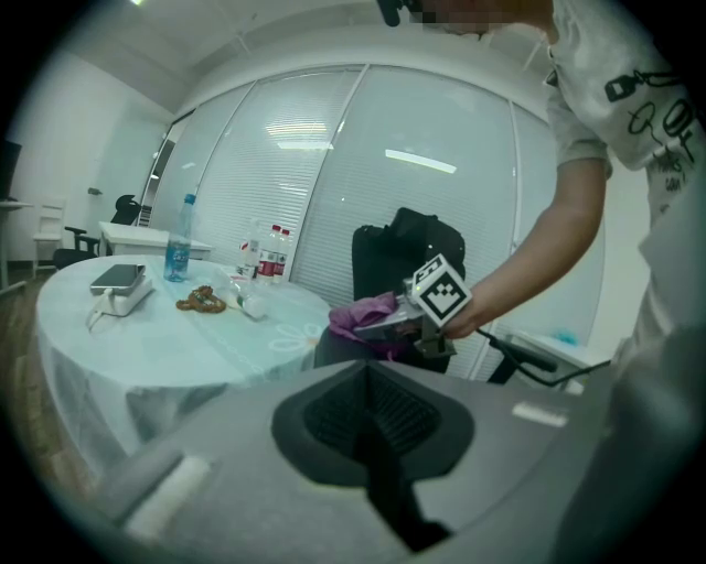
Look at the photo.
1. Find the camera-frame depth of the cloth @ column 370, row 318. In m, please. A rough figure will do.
I'd say 0.28 m.
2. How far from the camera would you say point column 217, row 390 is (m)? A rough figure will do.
Close to 0.13 m.
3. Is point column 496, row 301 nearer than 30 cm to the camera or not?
Yes
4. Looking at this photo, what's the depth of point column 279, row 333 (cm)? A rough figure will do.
I'd say 29 cm.
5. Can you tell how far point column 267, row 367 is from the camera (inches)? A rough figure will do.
Its depth is about 8 in.
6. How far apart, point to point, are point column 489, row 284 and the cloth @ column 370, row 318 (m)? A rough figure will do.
Somewhere around 0.20 m.
